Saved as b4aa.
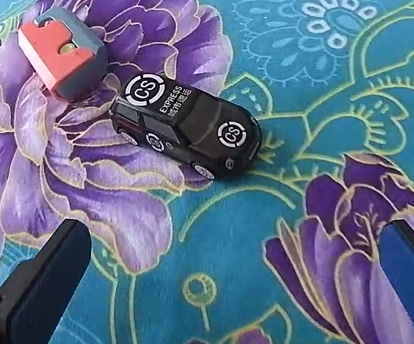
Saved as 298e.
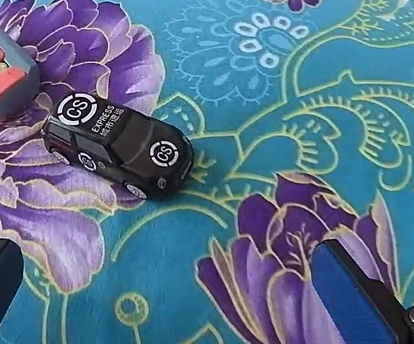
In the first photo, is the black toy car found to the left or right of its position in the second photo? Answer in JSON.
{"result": "right"}

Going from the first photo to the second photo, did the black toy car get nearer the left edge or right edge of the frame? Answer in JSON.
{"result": "left edge"}

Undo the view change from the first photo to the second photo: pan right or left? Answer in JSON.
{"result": "left"}

